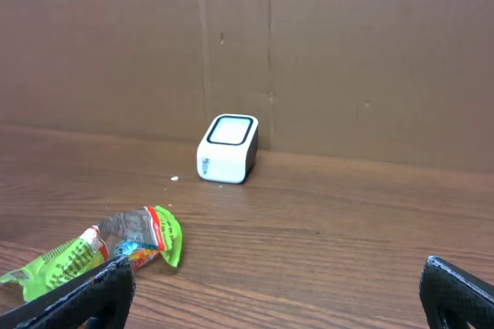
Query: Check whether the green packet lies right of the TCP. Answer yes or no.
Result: No
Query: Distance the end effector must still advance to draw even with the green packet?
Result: Approx. 19.8 centimeters.
